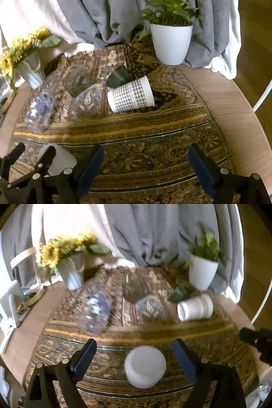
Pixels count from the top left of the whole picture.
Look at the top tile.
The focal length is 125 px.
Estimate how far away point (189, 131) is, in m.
0.255
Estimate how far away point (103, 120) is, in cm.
28.6
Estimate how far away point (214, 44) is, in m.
0.325
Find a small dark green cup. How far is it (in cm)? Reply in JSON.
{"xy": [118, 77], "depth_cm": 30.7}
